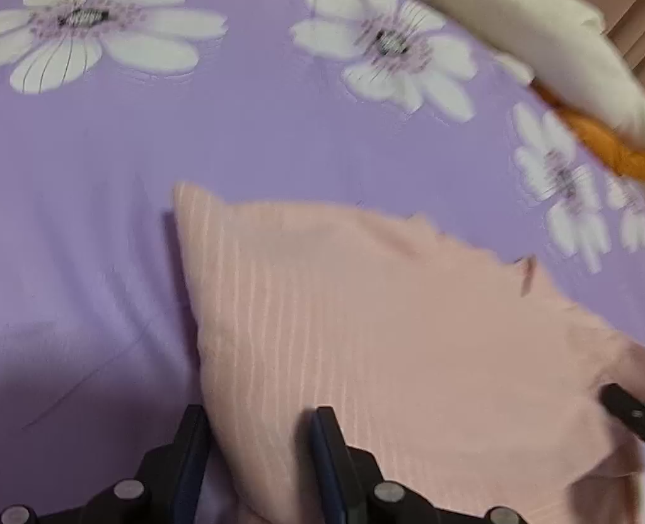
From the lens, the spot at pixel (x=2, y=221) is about 4.8 inches away.
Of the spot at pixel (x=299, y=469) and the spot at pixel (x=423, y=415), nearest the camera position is the spot at pixel (x=299, y=469).
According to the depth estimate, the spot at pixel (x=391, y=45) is 15.9 inches from the camera.
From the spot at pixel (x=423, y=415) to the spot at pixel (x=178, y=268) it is 4.8 inches.
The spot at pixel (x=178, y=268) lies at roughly 5.9 inches from the camera.
